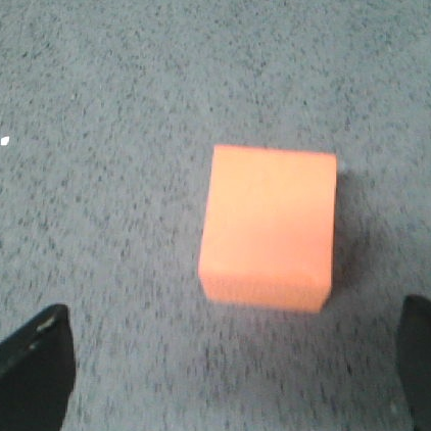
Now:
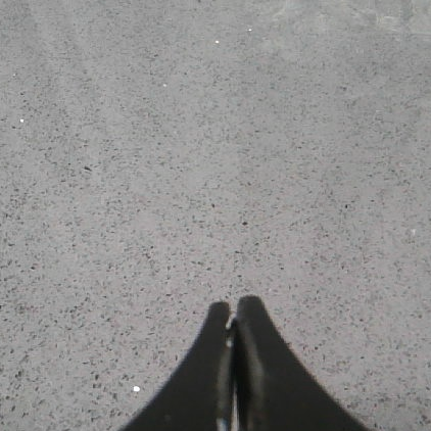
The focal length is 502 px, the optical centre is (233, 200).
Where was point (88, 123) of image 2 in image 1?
[174, 196]
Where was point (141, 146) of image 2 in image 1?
hidden
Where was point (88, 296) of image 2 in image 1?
out of view
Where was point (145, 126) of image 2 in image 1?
hidden
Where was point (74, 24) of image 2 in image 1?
out of view
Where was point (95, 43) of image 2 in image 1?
[176, 39]
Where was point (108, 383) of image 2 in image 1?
out of view
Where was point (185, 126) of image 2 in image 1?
hidden
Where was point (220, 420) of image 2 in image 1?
on the gripper
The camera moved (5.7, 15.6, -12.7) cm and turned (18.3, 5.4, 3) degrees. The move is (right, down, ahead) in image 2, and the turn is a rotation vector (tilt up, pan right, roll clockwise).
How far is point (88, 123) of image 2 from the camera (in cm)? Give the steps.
Match in image 1: (174, 196)
Lens distortion: small
Corrected for the turn = (174, 196) rotated by (-18.3, -5.4, -3) degrees = (125, 368)
Shift in y = 368 - 123 = 245 px
Pixels from centre = 368 - 200 = 168 px
Depth = (focal length × move down - pixels from centre × move ahead) / shift = (502 × 15.6 - 168 × (-12.7)) / 245 = (7831.2 - (-2133.6)) / 245 = 9964.8 / 245 = 40.7 cm
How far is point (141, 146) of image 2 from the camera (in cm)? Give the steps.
Match in image 1: hidden, so can't triangulate
Estimated depth ≈ 39.2 cm
